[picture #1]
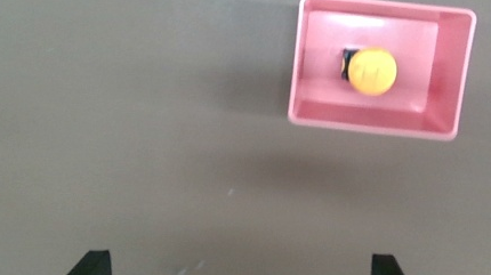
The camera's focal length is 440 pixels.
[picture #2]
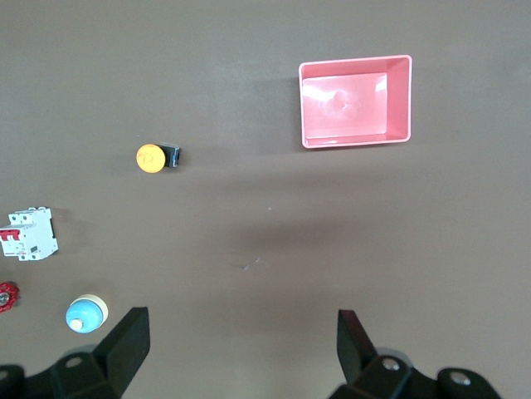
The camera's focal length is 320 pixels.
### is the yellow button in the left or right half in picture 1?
Right

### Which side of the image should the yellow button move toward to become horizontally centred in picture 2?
Right

